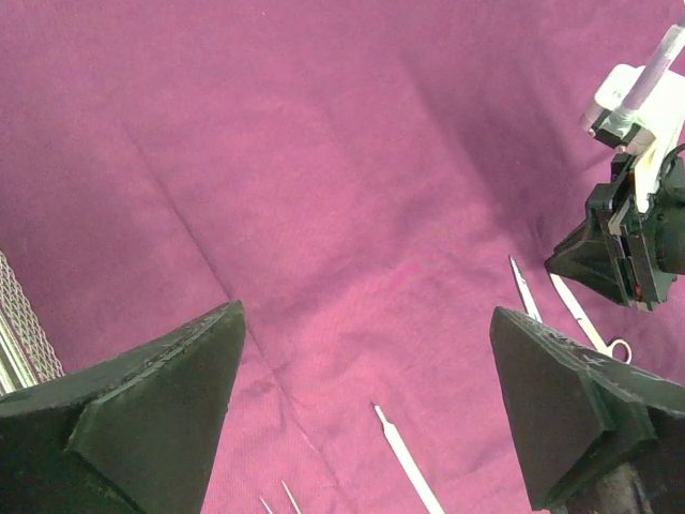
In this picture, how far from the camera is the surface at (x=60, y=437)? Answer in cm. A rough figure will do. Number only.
7
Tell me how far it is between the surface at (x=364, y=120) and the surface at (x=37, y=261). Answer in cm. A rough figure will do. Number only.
24
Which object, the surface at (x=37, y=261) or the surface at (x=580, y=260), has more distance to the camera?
surface at (x=580, y=260)
